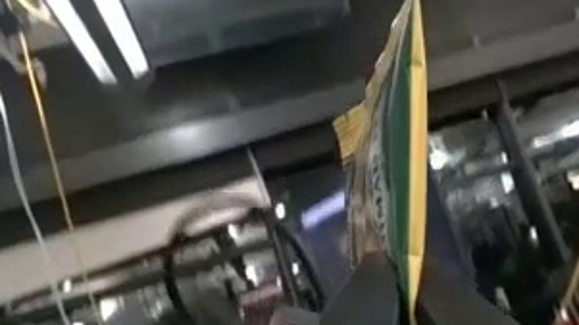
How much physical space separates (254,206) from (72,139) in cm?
102.3

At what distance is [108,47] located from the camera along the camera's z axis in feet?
7.180

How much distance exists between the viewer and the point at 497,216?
345.7cm

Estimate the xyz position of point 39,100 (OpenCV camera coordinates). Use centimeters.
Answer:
(-130.7, -32.4, 340.1)

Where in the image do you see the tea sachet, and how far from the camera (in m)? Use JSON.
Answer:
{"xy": [389, 129], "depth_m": 0.106}

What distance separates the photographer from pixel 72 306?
10.887ft

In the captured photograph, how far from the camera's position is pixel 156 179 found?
3424 millimetres

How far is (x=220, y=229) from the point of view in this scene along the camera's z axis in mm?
3430

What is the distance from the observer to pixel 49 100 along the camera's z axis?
341.7 centimetres

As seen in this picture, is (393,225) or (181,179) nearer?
(393,225)

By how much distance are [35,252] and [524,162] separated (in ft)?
8.847

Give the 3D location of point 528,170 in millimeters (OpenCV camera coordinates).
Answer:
(1364, 44, 3430)

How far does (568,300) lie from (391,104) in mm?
2724

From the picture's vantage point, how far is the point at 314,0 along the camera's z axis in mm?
3146

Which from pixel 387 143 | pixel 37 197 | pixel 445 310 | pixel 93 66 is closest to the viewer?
pixel 445 310

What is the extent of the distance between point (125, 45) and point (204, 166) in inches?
52.18

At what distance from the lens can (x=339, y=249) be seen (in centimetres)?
134.2
